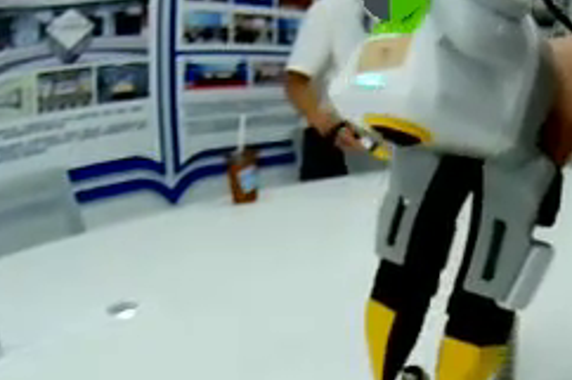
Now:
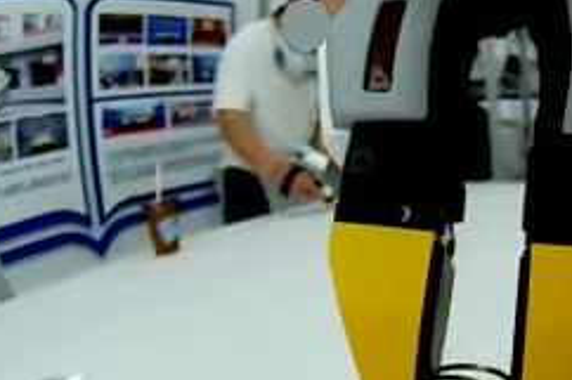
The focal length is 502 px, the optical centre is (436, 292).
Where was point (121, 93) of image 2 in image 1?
[205, 48]
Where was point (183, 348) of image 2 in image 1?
[257, 286]
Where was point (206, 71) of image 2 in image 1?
[291, 34]
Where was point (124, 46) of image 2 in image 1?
[209, 3]
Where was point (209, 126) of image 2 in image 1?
[290, 87]
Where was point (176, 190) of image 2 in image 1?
[254, 146]
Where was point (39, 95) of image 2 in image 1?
[121, 44]
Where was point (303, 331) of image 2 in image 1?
hidden
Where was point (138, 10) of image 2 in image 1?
out of view
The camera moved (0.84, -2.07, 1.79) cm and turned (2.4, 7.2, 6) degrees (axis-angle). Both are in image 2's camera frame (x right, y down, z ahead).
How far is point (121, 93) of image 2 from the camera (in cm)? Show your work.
In image 1: (205, 48)
Lens distortion: too large to triangulate
Depth ≈ 190.7 cm
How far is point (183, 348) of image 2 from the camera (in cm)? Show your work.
In image 1: (257, 286)
Lens distortion: too large to triangulate
Depth ≈ 49.4 cm
